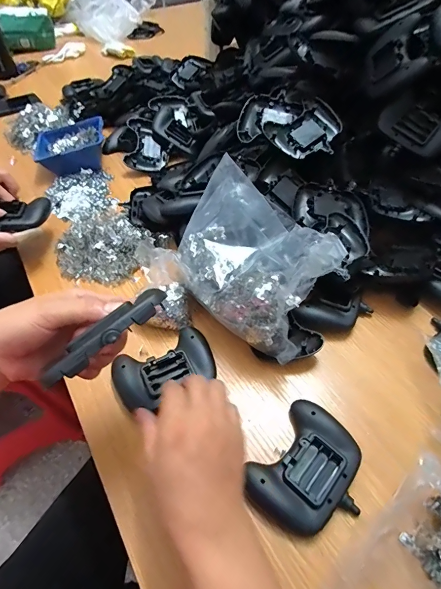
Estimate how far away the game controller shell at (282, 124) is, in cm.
57.4
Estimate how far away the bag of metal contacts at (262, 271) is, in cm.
42.5
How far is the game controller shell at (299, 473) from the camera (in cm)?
34.8
